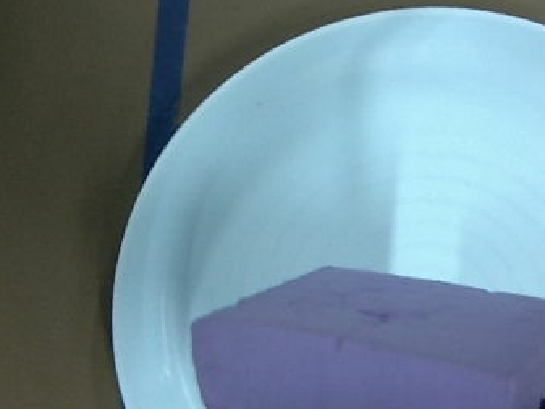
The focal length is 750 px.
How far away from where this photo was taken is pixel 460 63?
0.221 meters

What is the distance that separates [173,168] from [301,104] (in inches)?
1.77

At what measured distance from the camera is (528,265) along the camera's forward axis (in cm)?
22.9

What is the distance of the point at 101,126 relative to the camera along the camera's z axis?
0.823 feet

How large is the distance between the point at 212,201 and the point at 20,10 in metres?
0.090

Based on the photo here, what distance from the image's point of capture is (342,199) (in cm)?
23.6

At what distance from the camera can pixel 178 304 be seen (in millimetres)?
245

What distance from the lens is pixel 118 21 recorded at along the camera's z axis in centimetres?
24.5

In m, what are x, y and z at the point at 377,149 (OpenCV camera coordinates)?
(0.033, -0.017, 0.232)

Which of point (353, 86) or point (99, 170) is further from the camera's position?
point (99, 170)

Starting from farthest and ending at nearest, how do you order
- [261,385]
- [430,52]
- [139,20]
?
[139,20]
[430,52]
[261,385]

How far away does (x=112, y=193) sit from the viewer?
253mm

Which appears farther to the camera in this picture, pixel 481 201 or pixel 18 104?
pixel 18 104

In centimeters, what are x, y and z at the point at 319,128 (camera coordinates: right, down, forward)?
(1.5, -2.4, 23.4)

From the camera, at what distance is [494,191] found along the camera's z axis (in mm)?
228

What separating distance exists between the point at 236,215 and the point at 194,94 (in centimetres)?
4.2

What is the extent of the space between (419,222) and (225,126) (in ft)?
0.224

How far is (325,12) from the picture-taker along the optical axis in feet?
0.768

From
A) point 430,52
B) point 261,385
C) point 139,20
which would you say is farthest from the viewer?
point 139,20

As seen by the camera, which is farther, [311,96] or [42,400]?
[42,400]

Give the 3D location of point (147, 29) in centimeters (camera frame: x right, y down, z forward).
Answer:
(-4.0, -5.7, 24.4)

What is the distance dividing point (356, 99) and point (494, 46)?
0.145 feet

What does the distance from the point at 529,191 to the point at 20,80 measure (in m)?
0.169
